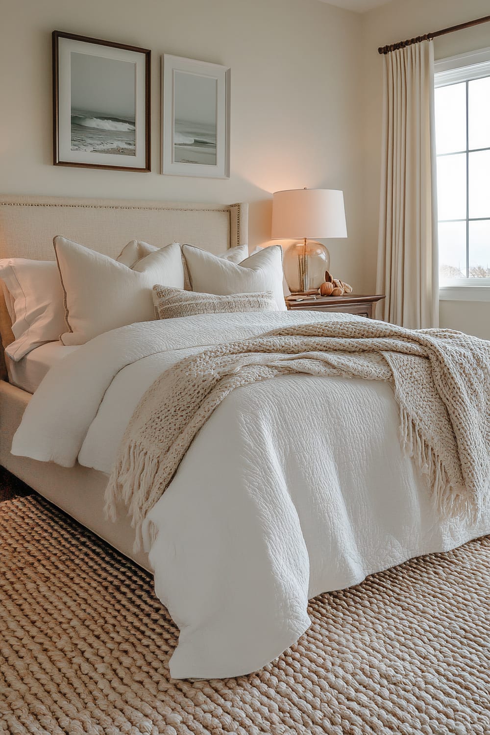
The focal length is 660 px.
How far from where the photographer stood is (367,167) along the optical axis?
4594 mm

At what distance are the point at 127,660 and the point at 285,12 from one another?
3880 mm

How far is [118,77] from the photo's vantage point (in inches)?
133

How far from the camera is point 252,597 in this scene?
4.59ft

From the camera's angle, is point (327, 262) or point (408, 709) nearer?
point (408, 709)

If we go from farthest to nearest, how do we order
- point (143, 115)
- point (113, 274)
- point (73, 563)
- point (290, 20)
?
point (290, 20)
point (143, 115)
point (113, 274)
point (73, 563)

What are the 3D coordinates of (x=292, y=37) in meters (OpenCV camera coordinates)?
(0.30, -2.07, 4.12)

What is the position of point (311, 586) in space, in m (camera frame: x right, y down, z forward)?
(0.17, 0.55, 1.64)

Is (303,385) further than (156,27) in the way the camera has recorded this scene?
No

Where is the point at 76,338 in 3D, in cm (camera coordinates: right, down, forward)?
(-67, -12, 262)

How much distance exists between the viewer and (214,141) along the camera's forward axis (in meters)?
3.79

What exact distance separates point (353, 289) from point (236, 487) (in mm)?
3439

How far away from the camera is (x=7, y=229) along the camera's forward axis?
301cm

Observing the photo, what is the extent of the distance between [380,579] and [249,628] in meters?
0.65

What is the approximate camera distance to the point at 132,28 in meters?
3.43

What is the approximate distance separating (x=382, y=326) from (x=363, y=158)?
9.36 ft

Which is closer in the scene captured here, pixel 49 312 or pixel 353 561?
pixel 353 561

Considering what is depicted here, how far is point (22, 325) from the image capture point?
2.86m

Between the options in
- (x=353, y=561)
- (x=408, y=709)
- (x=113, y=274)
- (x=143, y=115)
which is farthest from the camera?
(x=143, y=115)

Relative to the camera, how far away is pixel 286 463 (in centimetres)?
161

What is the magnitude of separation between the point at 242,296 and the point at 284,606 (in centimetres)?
161

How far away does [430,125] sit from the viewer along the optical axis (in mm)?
4043

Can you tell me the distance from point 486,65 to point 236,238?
1775 mm
